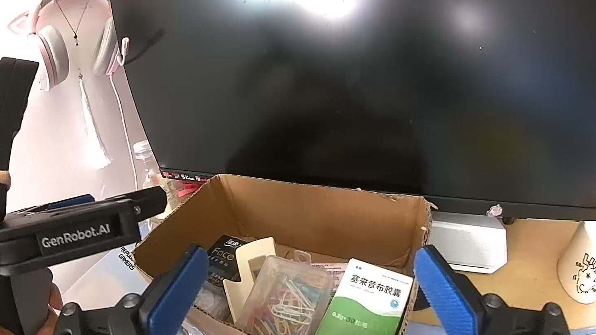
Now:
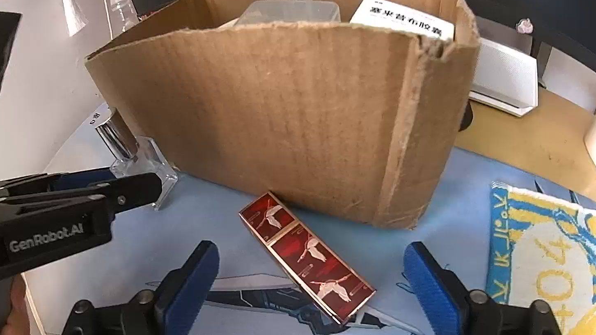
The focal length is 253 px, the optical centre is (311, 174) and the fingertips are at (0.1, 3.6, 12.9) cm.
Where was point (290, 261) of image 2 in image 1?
out of view
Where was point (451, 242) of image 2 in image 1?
out of view
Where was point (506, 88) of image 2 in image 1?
[477, 259]
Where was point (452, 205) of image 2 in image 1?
out of view
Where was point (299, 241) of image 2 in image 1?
out of view
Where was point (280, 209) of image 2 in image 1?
out of view
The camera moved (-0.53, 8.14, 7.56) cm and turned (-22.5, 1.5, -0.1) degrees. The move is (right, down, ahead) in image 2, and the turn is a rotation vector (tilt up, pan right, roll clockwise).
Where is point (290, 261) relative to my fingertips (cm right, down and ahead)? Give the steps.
Same point in image 1: out of view, so can't triangulate
Depth ≈ 10.7 cm
Right of the camera = (x - centre x) · depth / focal length = (290 - 311) · 10.7 / 253 = -0.9 cm
Down from the camera = (y - centre y) · depth / focal length = (261 - 174) · 10.7 / 253 = 3.7 cm
From the fingertips = (right, down, depth) - fingertips = (-0.9, 3.7, 10.7) - (0.1, 3.6, 12.9) = (-1.0, 0.1, -2.2) cm
Would the fingertips close on that exact spot? yes
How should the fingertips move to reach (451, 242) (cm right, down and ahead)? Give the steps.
Same point in image 1: out of view, so can't triangulate
Depth ≈ 12.5 cm
Right of the camera ≈ 8.0 cm
Down from the camera ≈ 3.9 cm
From the fingertips = (right, down, depth) - fingertips = (8.0, 3.9, 12.5) - (0.1, 3.6, 12.9) = (7.9, 0.3, -0.4) cm
Would the fingertips close on that exact spot? no
